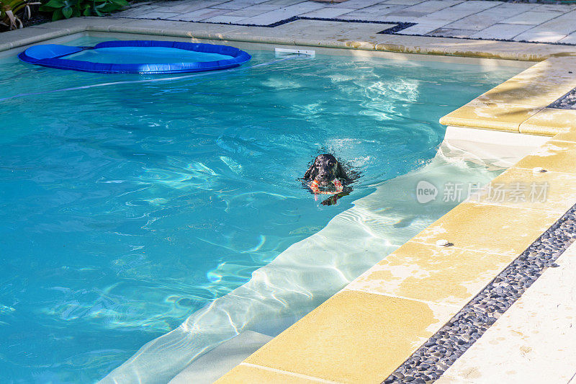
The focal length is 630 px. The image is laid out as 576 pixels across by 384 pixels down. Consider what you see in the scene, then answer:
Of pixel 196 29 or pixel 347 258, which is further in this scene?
pixel 196 29

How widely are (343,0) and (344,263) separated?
889cm

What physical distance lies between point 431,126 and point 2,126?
15.8 feet

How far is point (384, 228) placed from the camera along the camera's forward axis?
4.68 m

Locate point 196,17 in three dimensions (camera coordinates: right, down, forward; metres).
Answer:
(-1.62, -3.08, 11.16)

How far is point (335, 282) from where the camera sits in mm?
4004

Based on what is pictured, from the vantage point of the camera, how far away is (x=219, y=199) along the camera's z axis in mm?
5426

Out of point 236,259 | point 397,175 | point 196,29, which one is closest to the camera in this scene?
point 236,259

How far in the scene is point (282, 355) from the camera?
8.77 feet

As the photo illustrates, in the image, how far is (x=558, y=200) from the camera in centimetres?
394

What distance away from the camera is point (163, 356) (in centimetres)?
340

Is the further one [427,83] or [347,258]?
[427,83]

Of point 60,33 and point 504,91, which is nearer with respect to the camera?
point 504,91

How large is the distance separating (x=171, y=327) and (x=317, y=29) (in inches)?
277

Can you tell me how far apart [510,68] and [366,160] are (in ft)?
10.1

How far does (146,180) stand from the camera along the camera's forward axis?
5.88 m

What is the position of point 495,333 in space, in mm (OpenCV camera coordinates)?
(875, 599, 2668)

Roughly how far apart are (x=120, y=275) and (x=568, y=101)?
4.38 m

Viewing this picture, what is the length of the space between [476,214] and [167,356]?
202 centimetres

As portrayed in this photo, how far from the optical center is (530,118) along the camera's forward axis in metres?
5.54

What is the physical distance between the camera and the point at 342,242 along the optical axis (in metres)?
4.51

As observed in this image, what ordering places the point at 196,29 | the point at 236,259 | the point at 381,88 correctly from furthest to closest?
the point at 196,29
the point at 381,88
the point at 236,259

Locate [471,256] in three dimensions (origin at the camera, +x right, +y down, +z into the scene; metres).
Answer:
(0.98, 0.35, 3.38)
